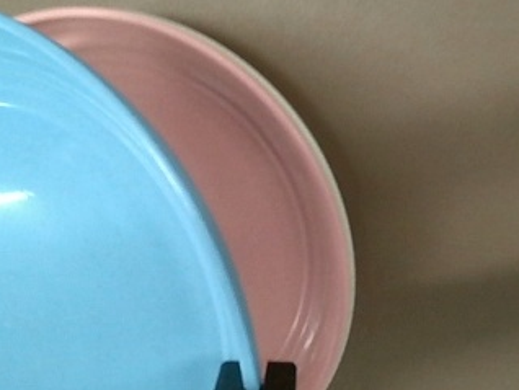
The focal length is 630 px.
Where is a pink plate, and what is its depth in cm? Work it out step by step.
Pixel: (266, 219)
Edges: (118, 10), (347, 338)
Size in the image = sqrt((347 - 118)**2 + (338 - 10)**2) = 400 px
Actual size ~ 14.7 cm
Distance = focal length * actual size / size in the image = 630 * 14.7 / 400 = 23.2 cm
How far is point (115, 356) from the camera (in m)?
0.172
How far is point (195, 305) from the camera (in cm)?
16.3
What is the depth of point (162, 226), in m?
0.161
